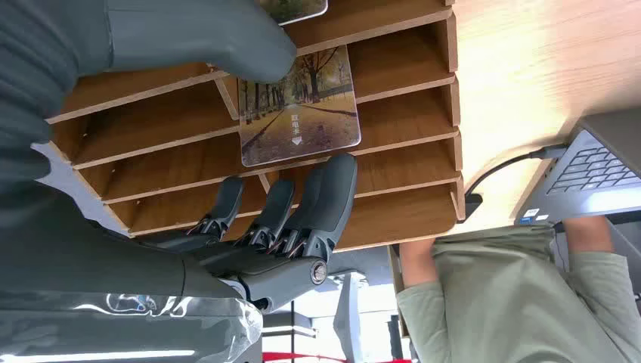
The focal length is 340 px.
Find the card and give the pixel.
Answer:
[300,105]

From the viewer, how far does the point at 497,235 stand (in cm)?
99.8
